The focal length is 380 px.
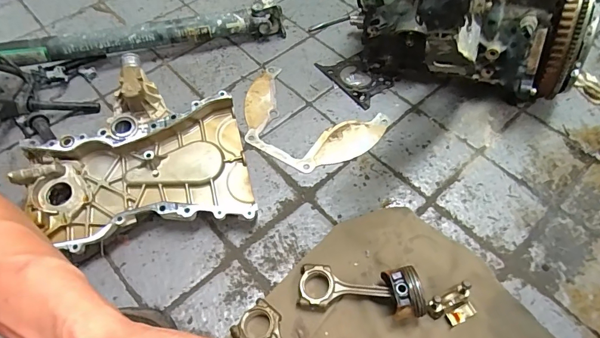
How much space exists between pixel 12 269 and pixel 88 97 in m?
0.587

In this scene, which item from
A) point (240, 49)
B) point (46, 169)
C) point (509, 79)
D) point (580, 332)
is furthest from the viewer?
point (240, 49)

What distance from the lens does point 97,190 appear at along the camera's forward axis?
2.012ft

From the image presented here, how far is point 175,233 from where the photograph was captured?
2.034ft

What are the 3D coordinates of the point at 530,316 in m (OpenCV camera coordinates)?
(0.329, 0.211, 0.547)

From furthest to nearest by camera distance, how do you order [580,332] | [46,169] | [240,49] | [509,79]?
[240,49]
[509,79]
[46,169]
[580,332]

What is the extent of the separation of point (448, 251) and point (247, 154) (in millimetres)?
369

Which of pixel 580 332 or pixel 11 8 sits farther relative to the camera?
pixel 11 8

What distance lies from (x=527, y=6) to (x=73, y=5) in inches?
36.82

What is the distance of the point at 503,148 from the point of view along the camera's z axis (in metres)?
0.692

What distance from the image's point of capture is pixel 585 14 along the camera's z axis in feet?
1.871

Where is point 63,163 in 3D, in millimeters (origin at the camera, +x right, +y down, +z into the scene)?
(-381, -9, 617)

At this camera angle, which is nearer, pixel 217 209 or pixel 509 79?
pixel 217 209

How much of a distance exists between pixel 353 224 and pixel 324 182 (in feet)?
0.320

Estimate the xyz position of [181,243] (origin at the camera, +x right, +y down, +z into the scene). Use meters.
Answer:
(-0.189, 0.118, 0.608)

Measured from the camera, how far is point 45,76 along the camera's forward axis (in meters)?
0.742

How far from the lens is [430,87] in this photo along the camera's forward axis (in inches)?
30.23

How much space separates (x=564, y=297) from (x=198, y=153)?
60.2 centimetres

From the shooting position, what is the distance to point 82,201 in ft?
1.965

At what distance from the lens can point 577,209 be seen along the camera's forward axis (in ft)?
2.061

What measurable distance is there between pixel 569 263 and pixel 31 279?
679mm

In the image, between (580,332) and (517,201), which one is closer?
(580,332)

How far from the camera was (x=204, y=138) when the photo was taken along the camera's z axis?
0.666m
